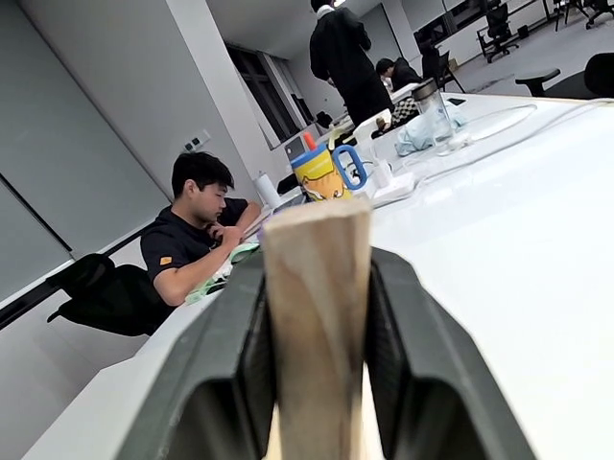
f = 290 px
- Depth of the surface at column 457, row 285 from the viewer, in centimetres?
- Looks like 35.6 centimetres.
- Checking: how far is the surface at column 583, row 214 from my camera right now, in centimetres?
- The camera is 34.1 centimetres from the surface at column 583, row 214.
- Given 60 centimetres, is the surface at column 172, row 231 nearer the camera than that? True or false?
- False
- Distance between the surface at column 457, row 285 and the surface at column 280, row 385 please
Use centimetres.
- Close to 33.8 centimetres.
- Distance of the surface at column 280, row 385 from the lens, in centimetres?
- Somewhere near 7.4 centimetres.
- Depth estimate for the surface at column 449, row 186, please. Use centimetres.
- Roughly 60.6 centimetres from the viewpoint.
